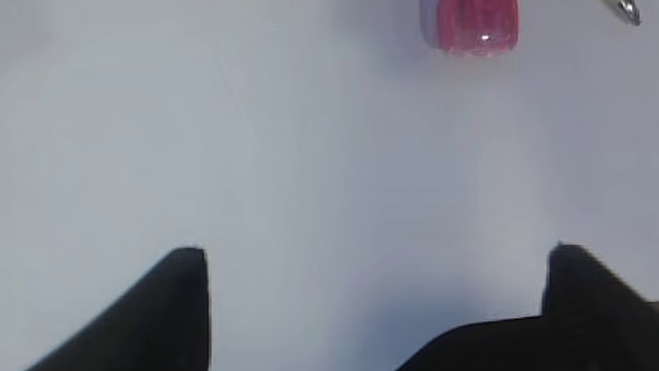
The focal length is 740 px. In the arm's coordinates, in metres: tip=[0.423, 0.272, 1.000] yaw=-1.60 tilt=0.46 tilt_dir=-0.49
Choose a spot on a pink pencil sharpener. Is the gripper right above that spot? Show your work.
Pink pencil sharpener: at (478, 15)
Where the gripper would land: (265, 192)
Offset right in the picture: about 0.097 m
Offset up in the picture: about 0.083 m
Picture right, in the arm's axes = (cos(yaw), sin(yaw)) = (cos(-1.60), sin(-1.60)) = (-0.029, -1.000)
Picture up, in the arm's axes = (-sin(yaw), cos(yaw)) = (1.000, -0.029)
Move = offset right * picture right + offset up * picture up = 0.097 * (-0.029, -1.000) + 0.083 * (1.000, -0.029) = (0.080, -0.099) m
Goal = tip + move = (0.423, 0.272) + (0.080, -0.099) = (0.503, 0.173) m
Length of the move = sqrt(0.080^2 + (-0.099)^2) = 0.127 m
Lined up (within 0.02 m)? 0.127 >= 0.02, so no
